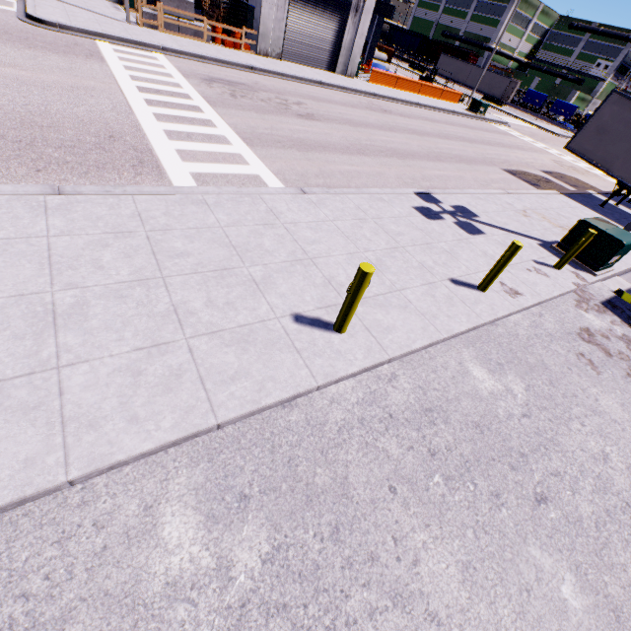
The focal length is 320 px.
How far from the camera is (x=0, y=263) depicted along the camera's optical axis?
4.12m

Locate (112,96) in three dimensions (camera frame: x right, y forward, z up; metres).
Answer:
(-6.56, 10.21, 7.10)

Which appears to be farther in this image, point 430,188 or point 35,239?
point 430,188

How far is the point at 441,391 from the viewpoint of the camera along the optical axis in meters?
4.70

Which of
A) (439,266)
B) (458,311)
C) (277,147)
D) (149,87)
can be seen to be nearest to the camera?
(458,311)

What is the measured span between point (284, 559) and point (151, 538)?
1165 millimetres

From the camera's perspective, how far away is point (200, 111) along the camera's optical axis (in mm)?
11336

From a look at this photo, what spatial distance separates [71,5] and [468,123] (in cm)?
2885

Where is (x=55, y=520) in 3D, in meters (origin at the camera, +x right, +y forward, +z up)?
(-2.16, 2.62, -1.70)

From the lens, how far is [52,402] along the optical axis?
311 cm

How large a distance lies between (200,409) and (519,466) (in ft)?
13.4

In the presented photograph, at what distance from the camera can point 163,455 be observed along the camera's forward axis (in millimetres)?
3168

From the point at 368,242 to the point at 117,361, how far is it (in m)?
5.37

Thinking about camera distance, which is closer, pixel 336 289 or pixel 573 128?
pixel 336 289

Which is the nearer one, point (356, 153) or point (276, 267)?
point (276, 267)

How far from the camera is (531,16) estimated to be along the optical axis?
6122cm

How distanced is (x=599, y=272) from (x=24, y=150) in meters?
14.8

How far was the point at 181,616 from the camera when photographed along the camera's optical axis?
95.3 inches

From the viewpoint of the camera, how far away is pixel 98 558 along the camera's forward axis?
2.53 metres

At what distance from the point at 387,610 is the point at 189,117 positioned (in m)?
13.1

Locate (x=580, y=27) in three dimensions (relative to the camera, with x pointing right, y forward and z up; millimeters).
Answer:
(51183, 61000, 55758)

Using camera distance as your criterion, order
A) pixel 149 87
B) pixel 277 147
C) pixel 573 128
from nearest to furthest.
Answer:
pixel 277 147 → pixel 149 87 → pixel 573 128

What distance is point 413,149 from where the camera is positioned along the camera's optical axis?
1560cm
